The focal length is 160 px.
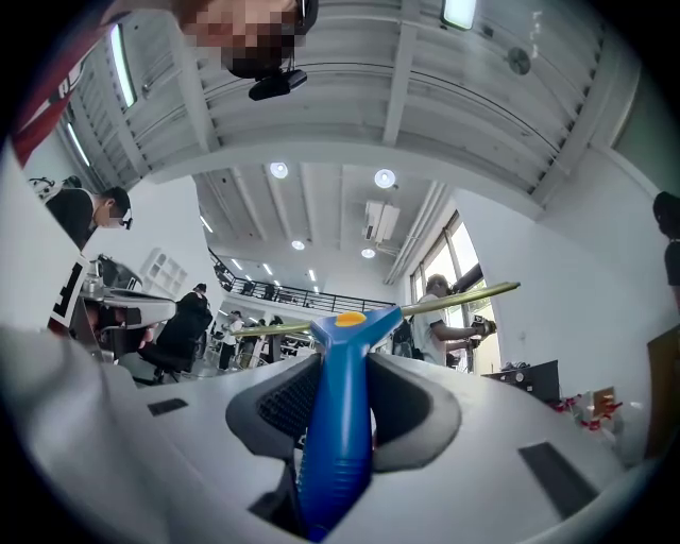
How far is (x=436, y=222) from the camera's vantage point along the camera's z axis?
4.158 m

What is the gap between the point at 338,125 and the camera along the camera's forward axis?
1.224 m

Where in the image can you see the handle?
(337, 425)

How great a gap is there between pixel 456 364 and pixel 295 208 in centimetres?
726.8

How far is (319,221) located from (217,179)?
4902 mm

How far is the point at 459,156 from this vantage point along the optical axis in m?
1.212

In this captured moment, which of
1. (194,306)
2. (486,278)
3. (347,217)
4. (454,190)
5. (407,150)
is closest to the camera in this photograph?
(407,150)

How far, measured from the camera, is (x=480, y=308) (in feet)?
8.495

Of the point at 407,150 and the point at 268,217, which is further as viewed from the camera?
the point at 268,217

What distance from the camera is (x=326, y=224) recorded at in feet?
23.175

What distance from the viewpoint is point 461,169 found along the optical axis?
3.707 ft

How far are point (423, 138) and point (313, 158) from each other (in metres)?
1.079

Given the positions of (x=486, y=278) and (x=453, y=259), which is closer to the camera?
(x=486, y=278)

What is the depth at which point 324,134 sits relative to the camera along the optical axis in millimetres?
1291

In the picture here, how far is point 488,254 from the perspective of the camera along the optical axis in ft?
7.105

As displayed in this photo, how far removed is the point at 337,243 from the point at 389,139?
22.549ft

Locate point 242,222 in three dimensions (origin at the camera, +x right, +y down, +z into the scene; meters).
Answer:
(-5.086, -2.598, 7.188)

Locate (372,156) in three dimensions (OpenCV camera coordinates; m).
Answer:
(0.263, -1.047, 1.240)
